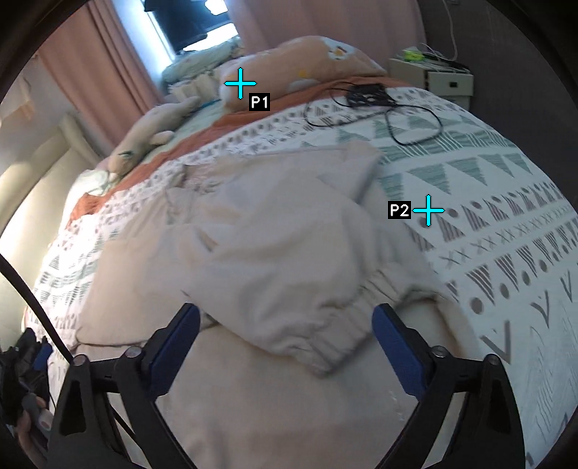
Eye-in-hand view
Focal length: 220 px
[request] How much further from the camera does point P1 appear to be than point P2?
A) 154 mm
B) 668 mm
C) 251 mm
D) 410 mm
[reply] D) 410 mm
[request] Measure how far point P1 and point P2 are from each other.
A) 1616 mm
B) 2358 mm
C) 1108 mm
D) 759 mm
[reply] D) 759 mm
